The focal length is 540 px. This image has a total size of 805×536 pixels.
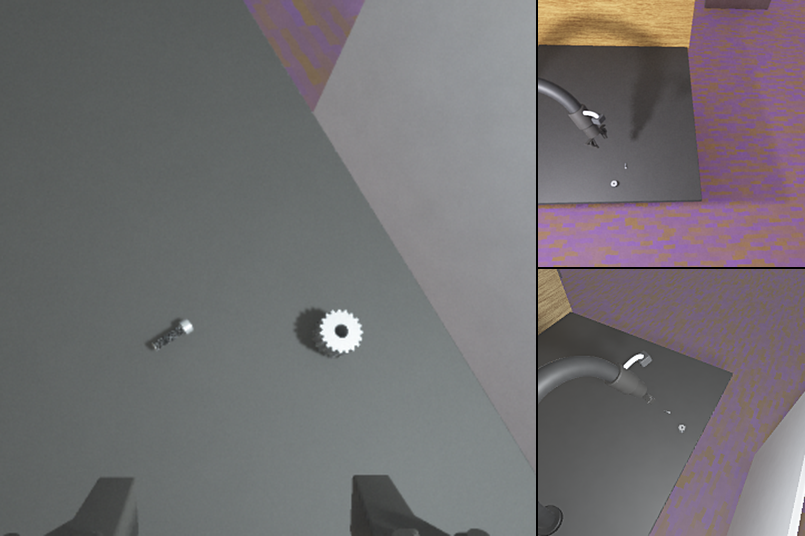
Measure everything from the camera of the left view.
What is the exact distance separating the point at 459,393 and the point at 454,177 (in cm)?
50.4

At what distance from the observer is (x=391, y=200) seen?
96.4cm

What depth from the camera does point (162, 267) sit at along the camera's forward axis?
0.36 meters

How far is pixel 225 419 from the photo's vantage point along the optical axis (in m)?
0.33

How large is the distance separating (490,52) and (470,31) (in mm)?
40

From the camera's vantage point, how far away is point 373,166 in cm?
96.9

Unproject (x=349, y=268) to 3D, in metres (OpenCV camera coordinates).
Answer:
(0.058, 0.001, 0.386)

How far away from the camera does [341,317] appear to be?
35.1 cm

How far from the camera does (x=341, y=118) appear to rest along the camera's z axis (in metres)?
0.99

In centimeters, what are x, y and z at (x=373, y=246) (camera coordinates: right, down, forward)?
(7.7, -1.6, 39.6)

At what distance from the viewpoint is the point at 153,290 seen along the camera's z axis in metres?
0.35

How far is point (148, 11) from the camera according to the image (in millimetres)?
427

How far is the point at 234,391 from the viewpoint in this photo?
34.1 cm

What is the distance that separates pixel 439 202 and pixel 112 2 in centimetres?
59.2

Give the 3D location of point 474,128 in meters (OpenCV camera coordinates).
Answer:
(0.277, -0.187, 0.732)
